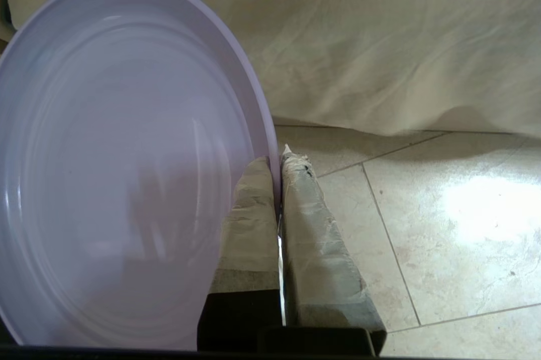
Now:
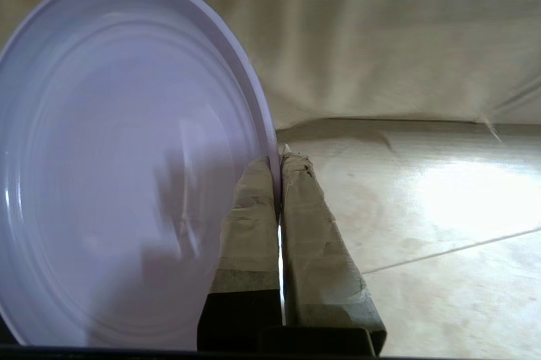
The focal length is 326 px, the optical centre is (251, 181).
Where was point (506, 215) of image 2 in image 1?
out of view
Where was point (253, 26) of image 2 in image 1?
out of view
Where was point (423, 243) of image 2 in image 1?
out of view
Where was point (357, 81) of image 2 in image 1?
out of view
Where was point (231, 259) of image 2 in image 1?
on the gripper
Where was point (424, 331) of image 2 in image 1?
out of view
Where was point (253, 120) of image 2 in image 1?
moved
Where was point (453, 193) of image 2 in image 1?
out of view
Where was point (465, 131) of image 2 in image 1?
out of view
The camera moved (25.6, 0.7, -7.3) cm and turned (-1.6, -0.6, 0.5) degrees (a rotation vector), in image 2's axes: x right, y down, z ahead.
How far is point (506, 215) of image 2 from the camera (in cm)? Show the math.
Match in image 1: out of view, so can't triangulate
Estimated depth ≈ 54.2 cm
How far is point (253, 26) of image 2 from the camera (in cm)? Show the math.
Match in image 1: out of view, so can't triangulate
Estimated depth ≈ 24.4 cm
